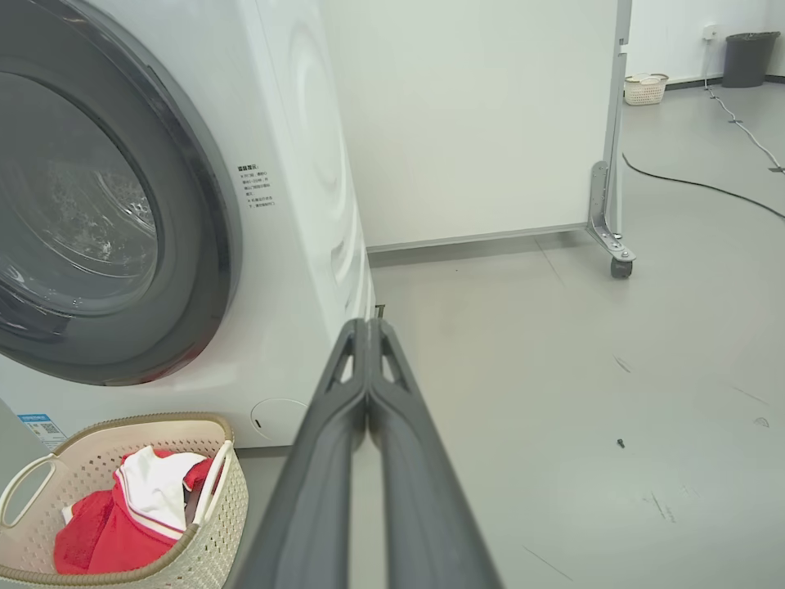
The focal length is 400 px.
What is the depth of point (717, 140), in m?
1.443
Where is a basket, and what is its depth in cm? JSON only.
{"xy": [83, 463], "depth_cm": 58.9}
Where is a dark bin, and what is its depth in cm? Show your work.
Pixel: (748, 46)
Opposite edges: (726, 56), (769, 61)
Span in the image = sqrt((769 - 726)**2 + (61 - 56)**2) = 43 px
Real span ~ 22.7 cm
Depth = focal length * real span / span in the image = 400 * 22.7 / 43 = 211.2 cm
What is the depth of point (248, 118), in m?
0.377
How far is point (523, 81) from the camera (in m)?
0.822
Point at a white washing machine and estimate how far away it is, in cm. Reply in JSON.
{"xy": [91, 154], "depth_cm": 41.7}
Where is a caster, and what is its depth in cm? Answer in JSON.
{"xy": [621, 268], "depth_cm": 85.9}
